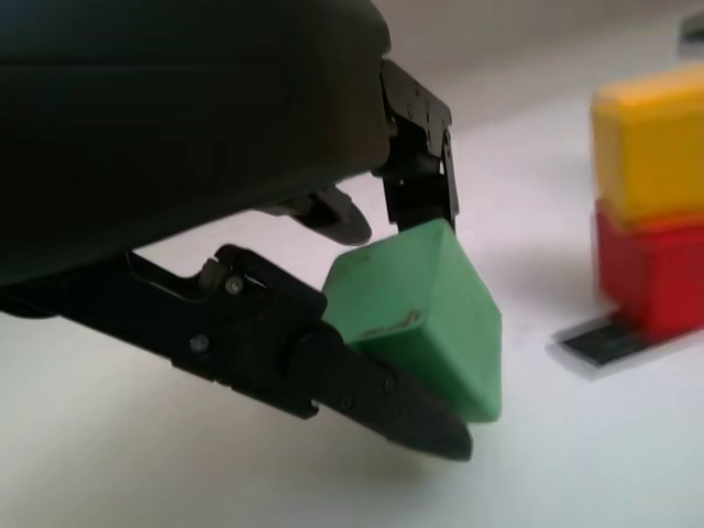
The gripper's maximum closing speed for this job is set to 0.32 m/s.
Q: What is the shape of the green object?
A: Roughly a cube
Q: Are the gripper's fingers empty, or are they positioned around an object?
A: The gripper's fingers are positioned around an object.
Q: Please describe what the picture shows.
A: The picture shows a black robotic gripper around a green block above a white surface, with a yellow block stacked on a red block to the right.
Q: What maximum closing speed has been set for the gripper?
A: The maximum closing speed is set to 0.32 m/s.
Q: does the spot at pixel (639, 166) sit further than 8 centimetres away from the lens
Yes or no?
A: Yes.
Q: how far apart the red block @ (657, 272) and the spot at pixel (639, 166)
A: 4.1 centimetres.
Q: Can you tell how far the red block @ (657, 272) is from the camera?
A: 16.2 centimetres.
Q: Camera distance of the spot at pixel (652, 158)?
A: 15.3 centimetres.
